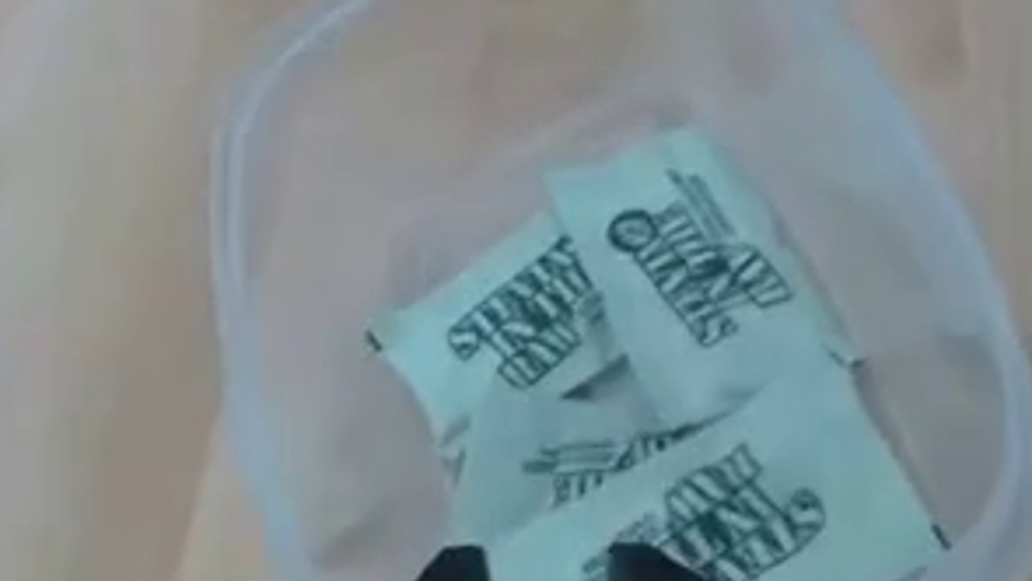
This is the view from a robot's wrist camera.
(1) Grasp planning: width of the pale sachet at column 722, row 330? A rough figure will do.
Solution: 0.03 metres
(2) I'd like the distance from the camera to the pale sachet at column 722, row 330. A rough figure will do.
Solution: 0.18 metres
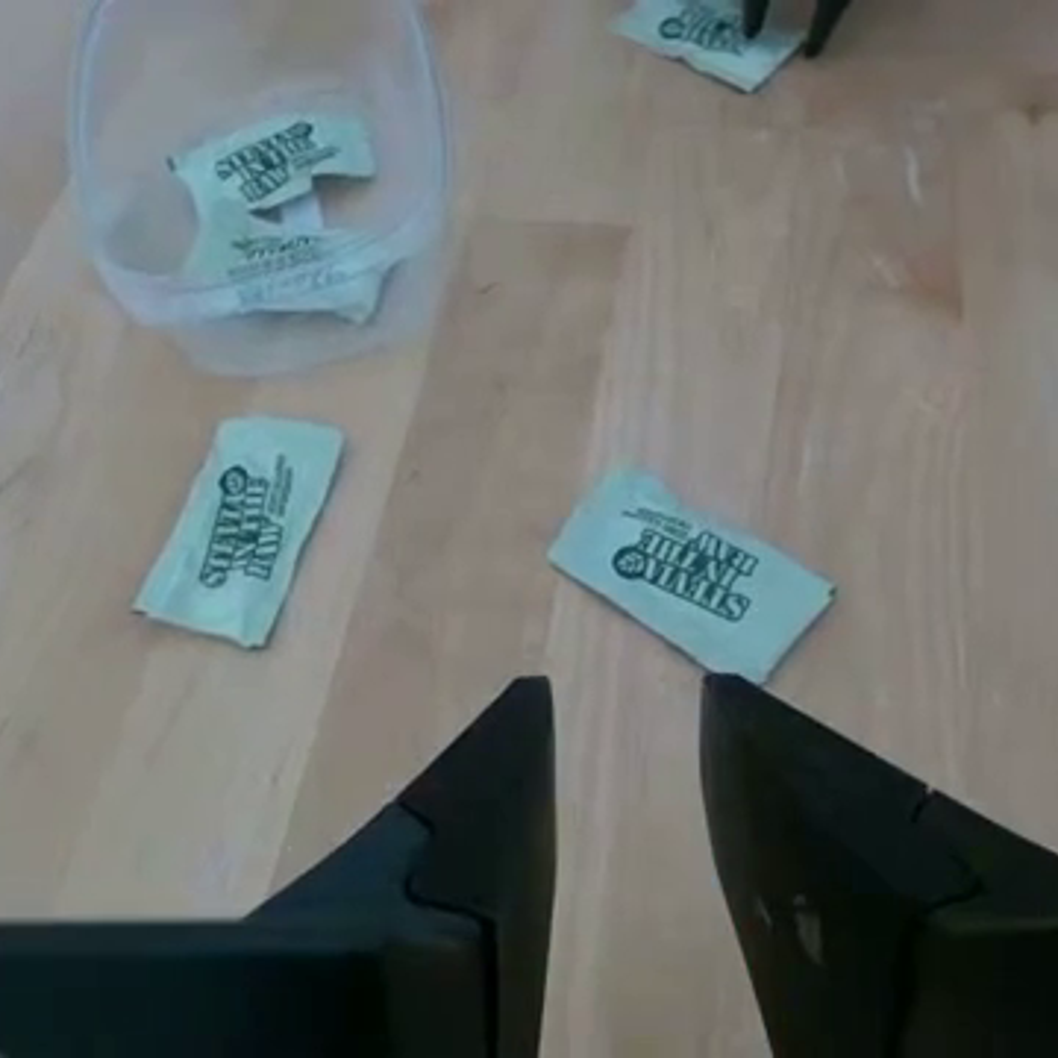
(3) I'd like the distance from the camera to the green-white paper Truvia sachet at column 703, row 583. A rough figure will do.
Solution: 0.22 metres
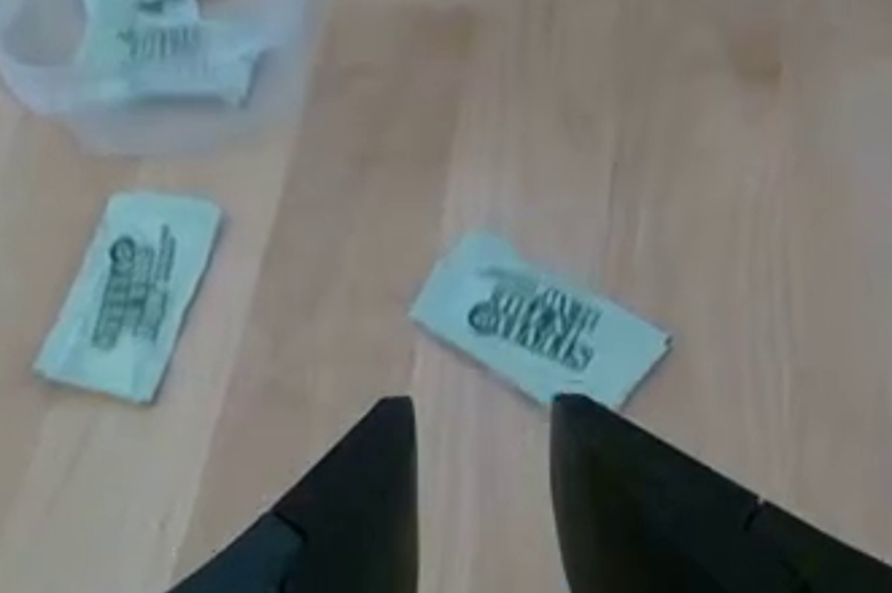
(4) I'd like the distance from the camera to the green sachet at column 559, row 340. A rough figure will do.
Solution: 0.22 metres
